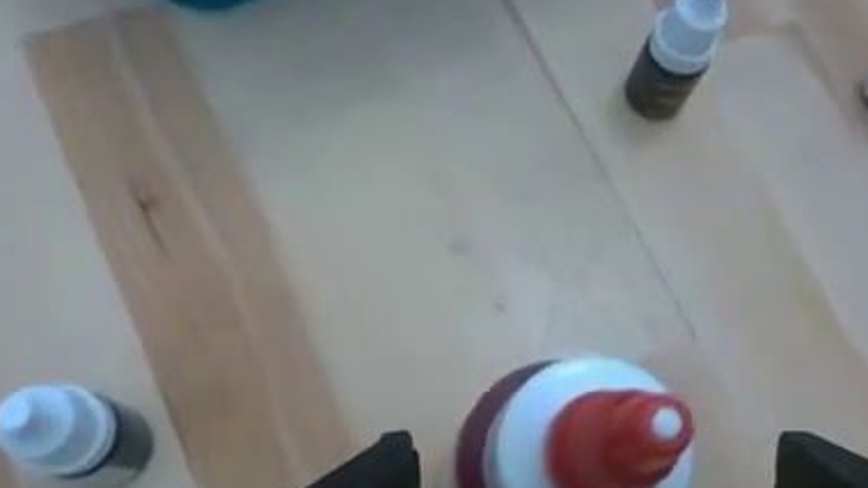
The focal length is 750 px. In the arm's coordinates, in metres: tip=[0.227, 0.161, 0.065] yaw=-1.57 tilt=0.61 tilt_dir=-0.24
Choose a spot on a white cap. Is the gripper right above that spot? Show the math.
White cap: at (692, 21)
Spot straight below the gripper: (601, 458)
Offset right in the picture: about 0.039 m
Offset up in the picture: about 0.113 m
Picture right, in the arm's axes = (cos(yaw), sin(yaw)) = (cos(-1.57), sin(-1.57)) = (0.001, -1.000)
Picture up, in the arm's axes = (-sin(yaw), cos(yaw)) = (1.000, 0.001)
Move = offset right * picture right + offset up * picture up = 0.039 * (0.001, -1.000) + 0.113 * (1.000, 0.001) = (0.113, -0.039) m
Target = tip + move = (0.227, 0.161) + (0.113, -0.039) = (0.340, 0.122) m
Distance to move = sqrt(0.113^2 + (-0.039)^2) = 0.120 m
Lined up (within 0.02 m)? 0.120 >= 0.02, so no
